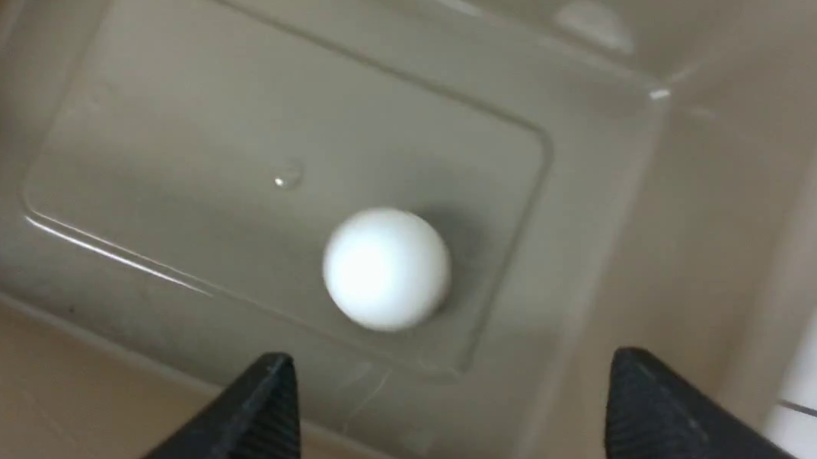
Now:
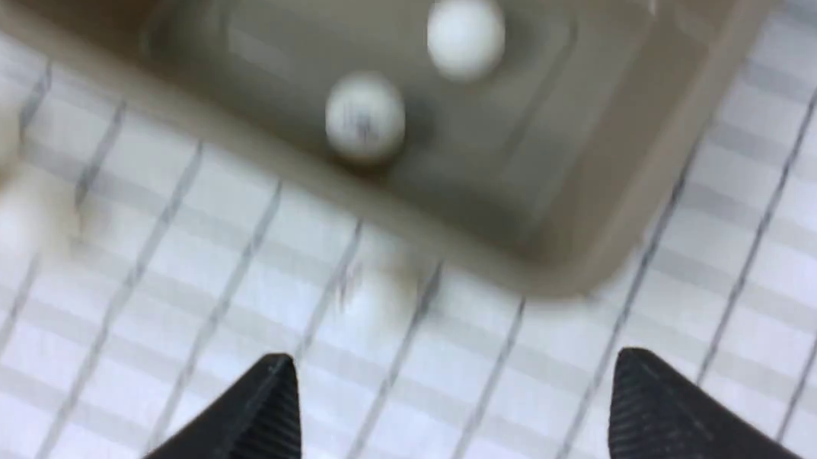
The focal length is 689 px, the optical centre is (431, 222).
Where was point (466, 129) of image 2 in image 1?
[414, 336]
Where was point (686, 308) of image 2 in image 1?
out of view
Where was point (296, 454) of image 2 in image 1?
on the gripper
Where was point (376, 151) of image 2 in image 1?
hidden
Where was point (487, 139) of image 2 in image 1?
[448, 348]
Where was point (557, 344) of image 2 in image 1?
out of view
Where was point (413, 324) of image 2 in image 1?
out of view
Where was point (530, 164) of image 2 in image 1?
[519, 381]
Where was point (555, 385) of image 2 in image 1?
out of view
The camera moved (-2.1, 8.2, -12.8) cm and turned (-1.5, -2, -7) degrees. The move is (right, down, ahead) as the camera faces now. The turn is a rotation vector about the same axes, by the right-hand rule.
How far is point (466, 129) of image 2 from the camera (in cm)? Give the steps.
Same point in image 1: (414, 336)
Lens distortion: small
With the camera's turn undone = (414, 336) rotated by (1.5, 2, 7) degrees = (425, 316)
Disparity in y = 316 - 129 = 187 px
Pixels from centre = 316 - 222 = 94 px
Depth = (focal length * move down - pixels from centre * move ahead) / disparity = (689 * 8.2 - 94 * (-12.8)) / 187 = (5649.8 - (-1203.2)) / 187 = 6853 / 187 = 36.6 cm
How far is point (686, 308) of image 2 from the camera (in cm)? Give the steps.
Same point in image 1: out of view, so can't triangulate
Estimated depth ~ 35.3 cm
